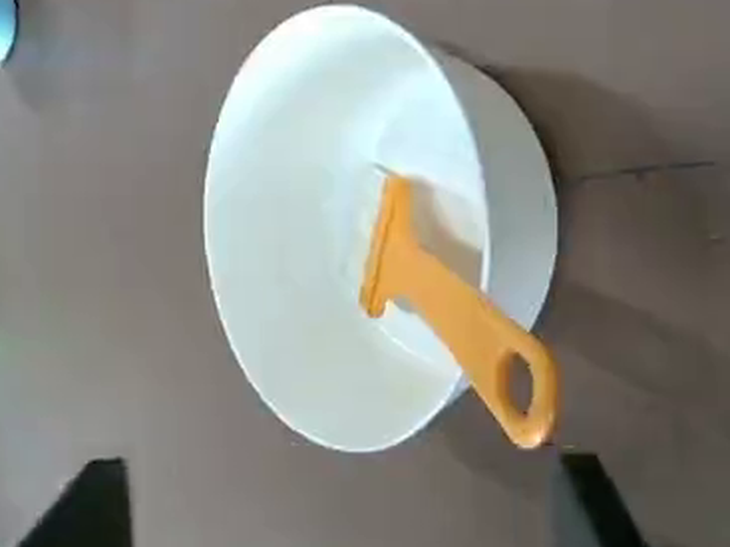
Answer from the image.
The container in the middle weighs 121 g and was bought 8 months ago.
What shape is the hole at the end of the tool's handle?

The hole is an elongated oval.

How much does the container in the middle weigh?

121 g.

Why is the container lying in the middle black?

It's white, not black.

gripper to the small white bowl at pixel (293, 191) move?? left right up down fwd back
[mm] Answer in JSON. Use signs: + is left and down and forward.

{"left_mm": 24, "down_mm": -44, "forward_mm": 104}

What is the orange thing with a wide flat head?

A scraper.

